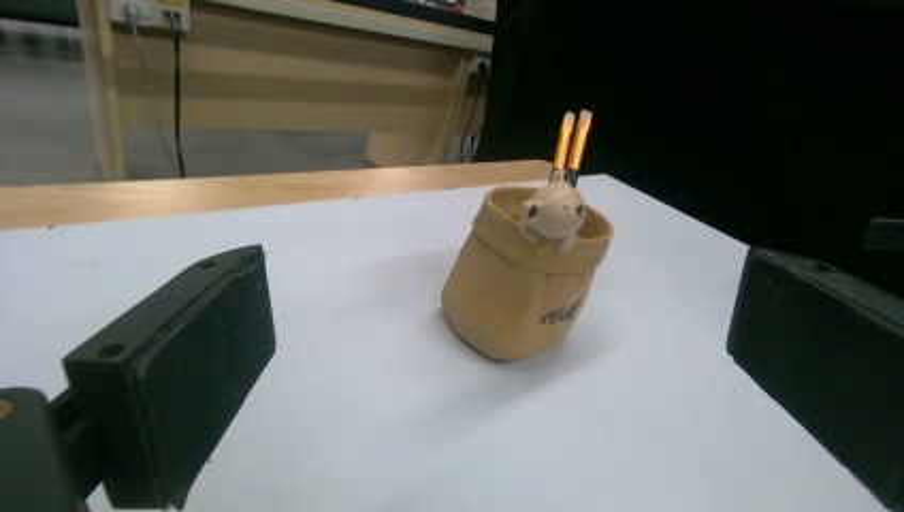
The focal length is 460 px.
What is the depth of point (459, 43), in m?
1.68
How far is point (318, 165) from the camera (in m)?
2.10
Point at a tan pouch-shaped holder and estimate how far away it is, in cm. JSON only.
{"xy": [527, 280], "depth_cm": 23.1}
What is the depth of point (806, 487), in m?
0.23
